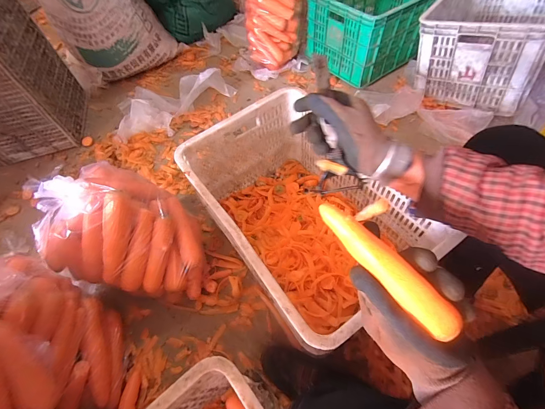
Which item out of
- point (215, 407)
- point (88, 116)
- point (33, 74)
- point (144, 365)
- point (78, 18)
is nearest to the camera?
point (215, 407)

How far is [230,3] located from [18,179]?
120.9cm

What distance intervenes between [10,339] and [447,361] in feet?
1.80

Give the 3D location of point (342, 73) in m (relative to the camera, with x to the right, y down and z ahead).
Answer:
(0.279, -0.524, 1.127)

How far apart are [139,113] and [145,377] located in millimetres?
832

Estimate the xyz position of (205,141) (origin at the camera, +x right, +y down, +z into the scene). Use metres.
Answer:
(-0.158, -0.150, 0.665)

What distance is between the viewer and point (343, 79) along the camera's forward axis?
1131mm

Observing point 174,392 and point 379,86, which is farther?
point 379,86

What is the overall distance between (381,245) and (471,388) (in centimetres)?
13.4

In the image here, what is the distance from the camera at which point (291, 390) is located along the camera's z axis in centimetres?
57.8

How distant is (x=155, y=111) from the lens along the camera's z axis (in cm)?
105.1

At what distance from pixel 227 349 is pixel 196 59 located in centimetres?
122.3

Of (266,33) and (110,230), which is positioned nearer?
(110,230)

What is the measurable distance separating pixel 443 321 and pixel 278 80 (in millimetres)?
1123

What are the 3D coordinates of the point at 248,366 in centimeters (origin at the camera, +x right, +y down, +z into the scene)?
(-5.5, 36.3, 62.9)

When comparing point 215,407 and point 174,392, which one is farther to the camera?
point 215,407

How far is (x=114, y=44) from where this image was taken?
43.70 inches

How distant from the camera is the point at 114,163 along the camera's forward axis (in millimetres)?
977

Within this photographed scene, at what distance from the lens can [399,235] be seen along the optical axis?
26.56 inches

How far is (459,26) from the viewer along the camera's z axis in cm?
81.0

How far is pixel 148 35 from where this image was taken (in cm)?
119.1

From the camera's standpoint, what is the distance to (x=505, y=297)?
0.67m

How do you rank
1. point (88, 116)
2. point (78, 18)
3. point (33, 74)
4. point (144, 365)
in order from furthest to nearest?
point (88, 116) → point (78, 18) → point (33, 74) → point (144, 365)
